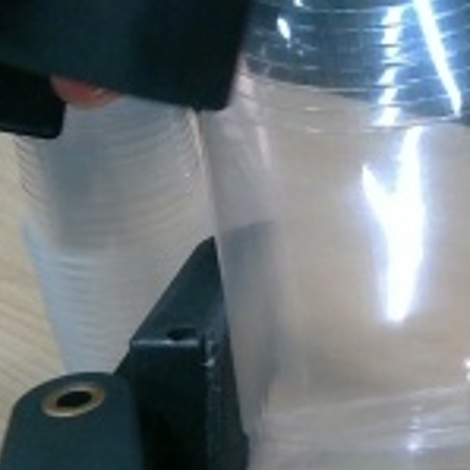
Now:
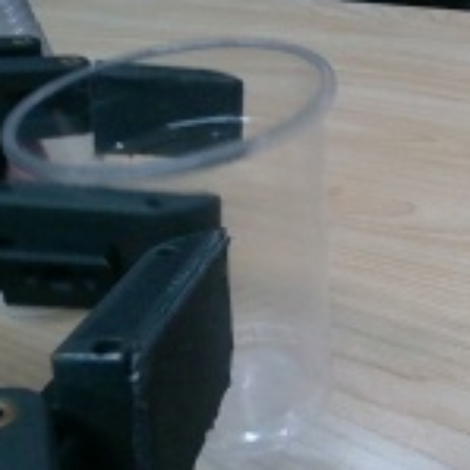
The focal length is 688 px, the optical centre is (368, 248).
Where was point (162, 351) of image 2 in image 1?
on the gripper
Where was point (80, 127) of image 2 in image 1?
hidden
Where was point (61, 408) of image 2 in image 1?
on the gripper
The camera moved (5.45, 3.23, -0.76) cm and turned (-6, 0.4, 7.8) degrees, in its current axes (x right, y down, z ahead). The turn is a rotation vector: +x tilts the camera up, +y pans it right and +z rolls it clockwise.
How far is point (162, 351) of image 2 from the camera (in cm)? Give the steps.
Match in image 1: it moves with the camera, so can't triangulate
Estimated depth ≈ 7.4 cm
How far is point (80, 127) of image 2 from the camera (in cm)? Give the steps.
Match in image 1: hidden, so can't triangulate
Estimated depth ≈ 17.4 cm
